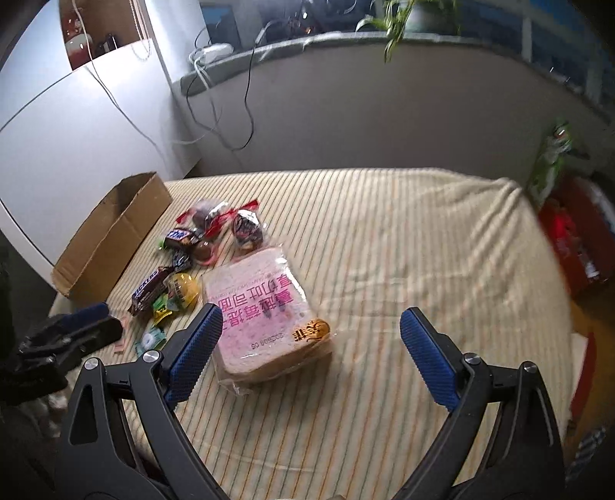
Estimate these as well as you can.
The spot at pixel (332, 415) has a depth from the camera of 13.8 cm.
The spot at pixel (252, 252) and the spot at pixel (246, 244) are 2.2 cm apart.
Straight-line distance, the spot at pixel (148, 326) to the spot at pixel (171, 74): 77.3 cm.
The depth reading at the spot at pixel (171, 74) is 53.0 cm.
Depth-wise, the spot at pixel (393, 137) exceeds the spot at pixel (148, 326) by 35.8 cm.
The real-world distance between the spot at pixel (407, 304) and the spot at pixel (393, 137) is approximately 53.6 cm.
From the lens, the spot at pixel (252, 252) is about 22.4 cm away.
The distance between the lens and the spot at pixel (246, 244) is 24.2 cm.
